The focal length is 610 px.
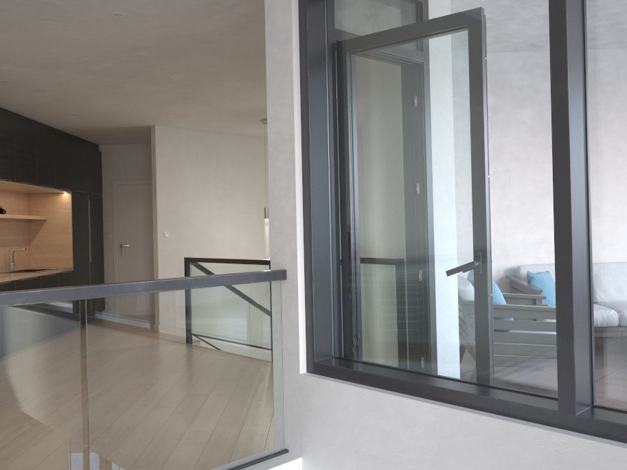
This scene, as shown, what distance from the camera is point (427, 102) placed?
2585 millimetres

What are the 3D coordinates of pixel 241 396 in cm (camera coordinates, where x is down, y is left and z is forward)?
(75, 33, 281)

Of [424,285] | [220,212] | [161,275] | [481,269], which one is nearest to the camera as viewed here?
[481,269]

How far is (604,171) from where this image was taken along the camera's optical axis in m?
2.08

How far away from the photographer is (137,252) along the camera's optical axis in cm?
949

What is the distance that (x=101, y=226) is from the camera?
30.9 ft

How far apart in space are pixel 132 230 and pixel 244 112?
3382mm

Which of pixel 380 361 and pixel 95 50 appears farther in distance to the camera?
pixel 95 50

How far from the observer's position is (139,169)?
9.48 m

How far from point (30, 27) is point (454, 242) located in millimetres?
3258

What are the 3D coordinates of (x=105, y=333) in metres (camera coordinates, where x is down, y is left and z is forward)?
(0.38, 0.81, 2.35)

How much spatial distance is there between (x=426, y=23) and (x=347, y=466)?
1960 mm

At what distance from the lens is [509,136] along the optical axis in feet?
7.64

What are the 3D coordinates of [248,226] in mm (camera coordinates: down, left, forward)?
(-121, 961, 8948)

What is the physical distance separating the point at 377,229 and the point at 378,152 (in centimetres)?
35

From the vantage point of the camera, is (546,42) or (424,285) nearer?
(546,42)

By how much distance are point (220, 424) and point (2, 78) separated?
4.16 metres

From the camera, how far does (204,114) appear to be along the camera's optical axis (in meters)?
7.22

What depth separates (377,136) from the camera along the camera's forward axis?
278 centimetres

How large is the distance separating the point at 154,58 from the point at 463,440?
384 cm

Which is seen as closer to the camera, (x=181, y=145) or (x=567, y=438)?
(x=567, y=438)

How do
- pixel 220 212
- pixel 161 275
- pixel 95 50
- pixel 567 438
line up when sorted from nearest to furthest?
pixel 567 438 < pixel 95 50 < pixel 161 275 < pixel 220 212

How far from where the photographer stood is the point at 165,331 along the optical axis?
2538 millimetres
